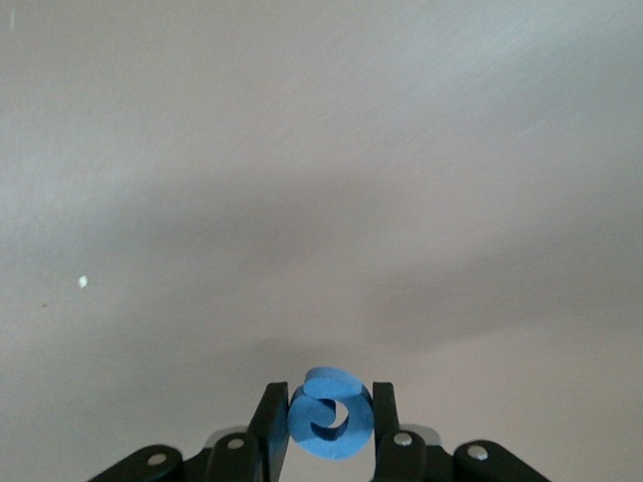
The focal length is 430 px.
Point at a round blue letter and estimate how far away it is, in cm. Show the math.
Location: (327, 426)
Edge pixels: (318, 457), (346, 373)
Size in the image = √((346 − 318)² + (457 − 373)²) = 89 px
True size ≈ 3.2 cm
Depth = focal length × true size / size in the image = 430 × 3.2 / 89 = 15.5 cm
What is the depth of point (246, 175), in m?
0.197
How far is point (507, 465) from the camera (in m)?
0.102
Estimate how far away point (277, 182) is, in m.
0.198
